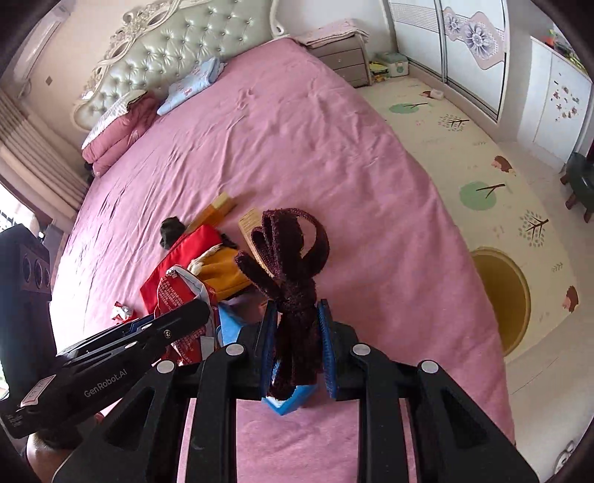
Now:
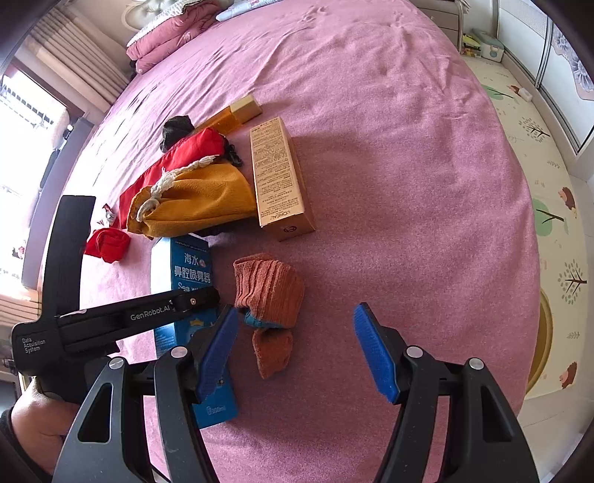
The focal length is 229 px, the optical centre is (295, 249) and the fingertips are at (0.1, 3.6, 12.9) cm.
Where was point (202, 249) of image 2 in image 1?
[229, 309]
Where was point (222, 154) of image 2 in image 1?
[222, 242]
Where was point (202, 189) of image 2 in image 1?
[223, 269]
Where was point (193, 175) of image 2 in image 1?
[212, 260]
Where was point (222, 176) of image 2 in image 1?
[233, 257]
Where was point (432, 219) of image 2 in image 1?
[370, 240]
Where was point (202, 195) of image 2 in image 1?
[224, 273]
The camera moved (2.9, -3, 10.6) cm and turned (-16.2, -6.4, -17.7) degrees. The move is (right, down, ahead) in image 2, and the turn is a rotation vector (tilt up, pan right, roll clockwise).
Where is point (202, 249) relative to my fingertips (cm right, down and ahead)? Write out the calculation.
In image 1: (229, 309)
Lens distortion: small
Without the rotation = (229, 309) rotated by (16.2, 6.4, 17.7) degrees = (252, 225)
Parallax in x = 252 - 202 = 50 px
Pixels from centre = 252 - 295 = -43 px
Depth = (focal length * move right - pixels from centre * move ahead) / parallax = (229 * 2.9 - (-43) * 10.6) / 50 = (664.1 - (-455.8)) / 50 = 1119.9 / 50 = 22.4 cm
Right of the camera ~ -9.7 cm
Down from the camera ~ -0.1 cm
Offset = (right, down, depth) - fingertips = (-9.7, -0.1, 22.4) - (0.1, 3.6, 12.9) = (-9.8, -3.7, 9.5) cm
Would the fingertips close on that exact spot? no
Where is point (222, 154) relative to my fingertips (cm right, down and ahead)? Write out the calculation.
In image 1: (222, 242)
Lens distortion: too large to triangulate
Depth ~ 23.7 cm
Right of the camera ~ -8.5 cm
Down from the camera ~ -11.0 cm
Offset = (right, down, depth) - fingertips = (-8.5, -11.0, 23.7) - (0.1, 3.6, 12.9) = (-8.6, -14.6, 10.8) cm
Would the fingertips close on that exact spot? no
